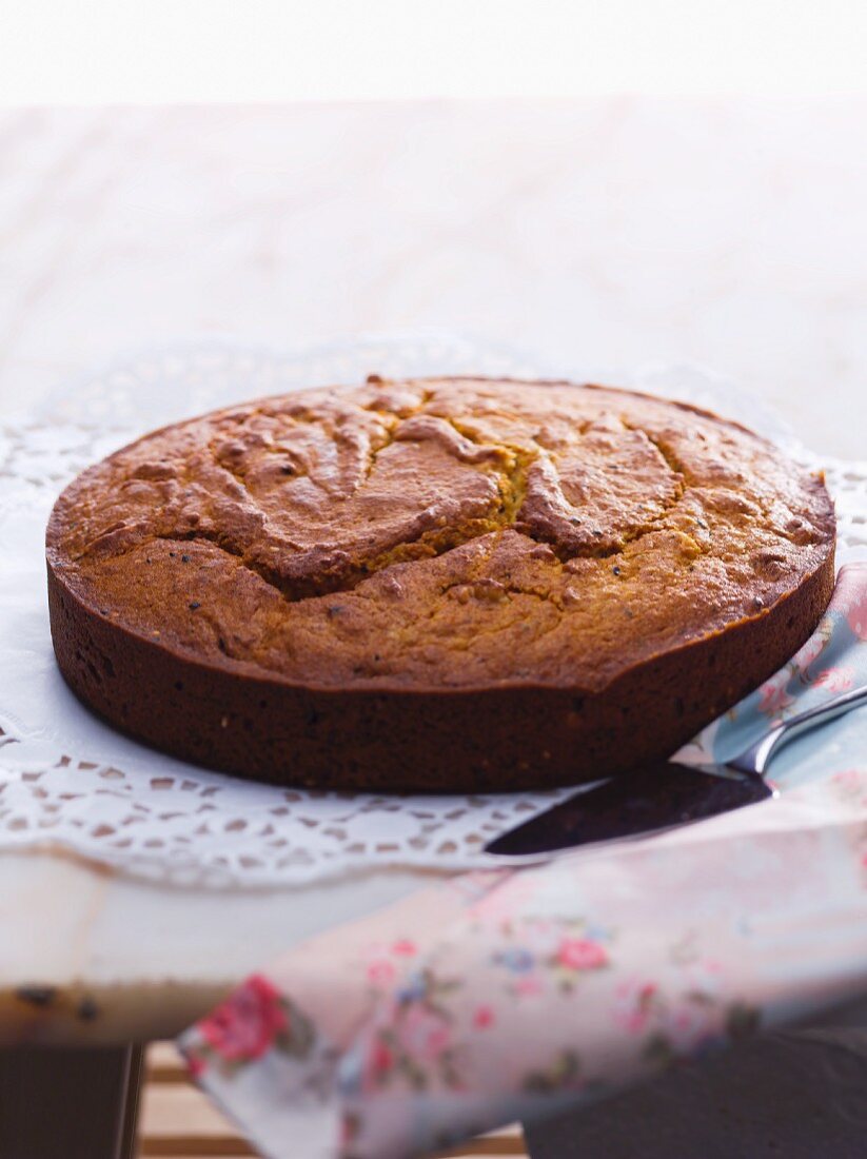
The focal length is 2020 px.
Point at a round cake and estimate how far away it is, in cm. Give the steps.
Pixel: (436, 580)
Opposite edges: (54, 603), (830, 563)
Apparent size = √((830 − 54)² + (603 − 563)²) = 777 px
True size ≈ 23.8 cm
Depth = focal length × true size / apparent size = 2020 × 23.8 / 777 = 61.9 cm
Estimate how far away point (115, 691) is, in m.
0.619
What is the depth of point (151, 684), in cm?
60.9
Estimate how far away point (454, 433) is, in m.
0.680
